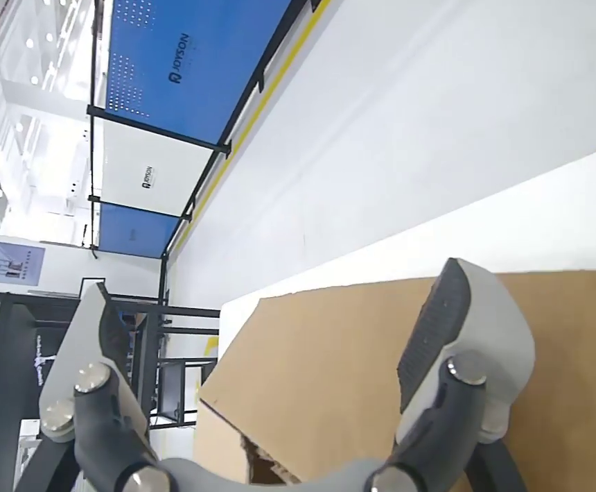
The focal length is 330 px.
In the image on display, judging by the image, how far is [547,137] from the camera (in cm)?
79.5

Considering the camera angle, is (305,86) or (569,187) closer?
(569,187)

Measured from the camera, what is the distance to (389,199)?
4.074ft

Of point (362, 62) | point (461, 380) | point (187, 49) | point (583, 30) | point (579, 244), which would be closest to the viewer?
point (461, 380)

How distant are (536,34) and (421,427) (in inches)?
44.68

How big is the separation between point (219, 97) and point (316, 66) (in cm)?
97.9

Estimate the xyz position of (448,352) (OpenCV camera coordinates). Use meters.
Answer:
(0.036, 0.027, 0.082)

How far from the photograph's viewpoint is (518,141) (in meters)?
0.856

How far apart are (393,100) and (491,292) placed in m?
1.360

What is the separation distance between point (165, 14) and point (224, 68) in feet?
1.628

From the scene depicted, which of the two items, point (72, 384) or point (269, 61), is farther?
point (269, 61)

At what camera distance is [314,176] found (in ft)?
5.592

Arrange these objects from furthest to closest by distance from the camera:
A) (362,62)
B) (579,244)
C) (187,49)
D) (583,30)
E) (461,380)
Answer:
(187,49)
(362,62)
(583,30)
(579,244)
(461,380)

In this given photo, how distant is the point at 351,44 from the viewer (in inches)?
62.85

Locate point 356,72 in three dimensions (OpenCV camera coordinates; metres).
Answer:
(0.257, -0.772, 1.529)

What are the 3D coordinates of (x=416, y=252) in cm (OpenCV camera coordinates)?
(10.6, 1.1, 31.1)

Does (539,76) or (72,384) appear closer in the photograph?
(72,384)

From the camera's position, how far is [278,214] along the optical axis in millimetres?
1971

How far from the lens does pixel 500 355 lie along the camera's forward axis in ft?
0.262

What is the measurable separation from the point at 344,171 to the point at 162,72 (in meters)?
1.618

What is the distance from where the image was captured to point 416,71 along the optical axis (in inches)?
47.73

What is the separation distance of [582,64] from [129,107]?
265.3cm

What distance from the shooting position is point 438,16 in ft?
3.787
